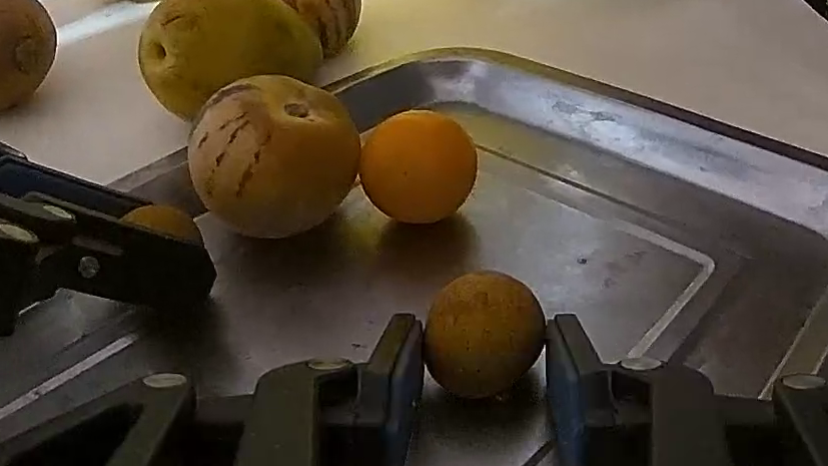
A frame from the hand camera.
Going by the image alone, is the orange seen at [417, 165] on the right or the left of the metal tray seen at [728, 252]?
left
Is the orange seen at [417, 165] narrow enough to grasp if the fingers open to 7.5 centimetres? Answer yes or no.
yes
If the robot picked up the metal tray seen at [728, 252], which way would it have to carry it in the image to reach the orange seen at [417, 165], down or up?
up
